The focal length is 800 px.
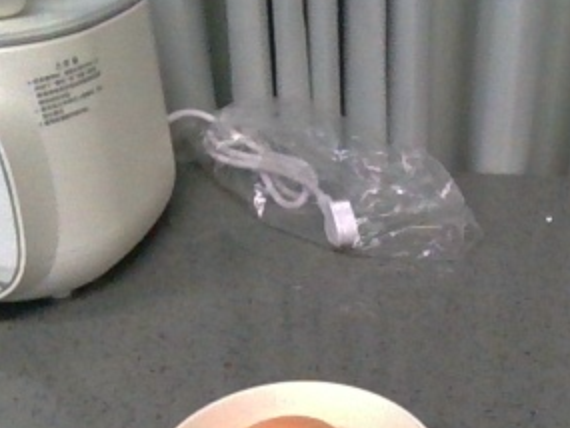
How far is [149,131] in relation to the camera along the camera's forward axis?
0.550 m

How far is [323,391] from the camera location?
0.357 metres

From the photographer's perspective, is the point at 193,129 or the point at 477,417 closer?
the point at 477,417

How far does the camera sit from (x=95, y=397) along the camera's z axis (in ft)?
1.435

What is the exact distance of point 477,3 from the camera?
0.660m

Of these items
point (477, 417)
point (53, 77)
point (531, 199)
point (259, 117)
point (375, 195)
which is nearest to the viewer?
point (477, 417)

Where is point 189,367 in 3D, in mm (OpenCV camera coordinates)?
(-54, 87, 457)

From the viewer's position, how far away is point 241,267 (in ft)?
1.851

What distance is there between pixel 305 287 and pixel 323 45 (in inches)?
9.01

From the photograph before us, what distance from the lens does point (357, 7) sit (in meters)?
0.642

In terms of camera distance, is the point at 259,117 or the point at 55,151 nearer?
the point at 55,151

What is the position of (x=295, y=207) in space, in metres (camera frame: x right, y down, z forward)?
(0.009, -0.005, 0.622)

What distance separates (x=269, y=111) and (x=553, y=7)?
0.251m

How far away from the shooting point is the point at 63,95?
0.460 meters

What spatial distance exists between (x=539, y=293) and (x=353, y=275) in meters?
0.126

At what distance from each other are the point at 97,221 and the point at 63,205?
29mm

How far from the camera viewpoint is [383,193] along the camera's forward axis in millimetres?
592

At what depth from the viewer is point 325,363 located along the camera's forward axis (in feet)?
1.487

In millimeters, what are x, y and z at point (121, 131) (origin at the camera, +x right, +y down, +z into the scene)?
(-99, -50, 509)

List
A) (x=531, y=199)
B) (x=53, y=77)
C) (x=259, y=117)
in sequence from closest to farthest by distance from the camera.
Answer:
(x=53, y=77), (x=531, y=199), (x=259, y=117)

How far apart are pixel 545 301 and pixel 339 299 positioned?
0.441 ft

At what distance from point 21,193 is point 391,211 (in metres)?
0.252

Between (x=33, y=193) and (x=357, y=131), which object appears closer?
(x=33, y=193)
